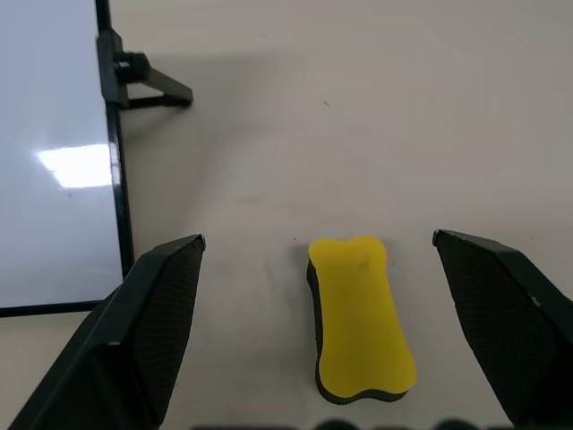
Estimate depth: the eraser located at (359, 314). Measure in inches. about 6.5 in
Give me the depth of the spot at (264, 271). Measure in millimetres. about 198 mm
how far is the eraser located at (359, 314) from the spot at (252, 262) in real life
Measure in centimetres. about 6.6 cm
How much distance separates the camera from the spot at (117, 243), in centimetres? about 16.9 cm
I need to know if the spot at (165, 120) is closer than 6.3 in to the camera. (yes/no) no
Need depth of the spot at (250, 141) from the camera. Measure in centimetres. about 22.7 cm
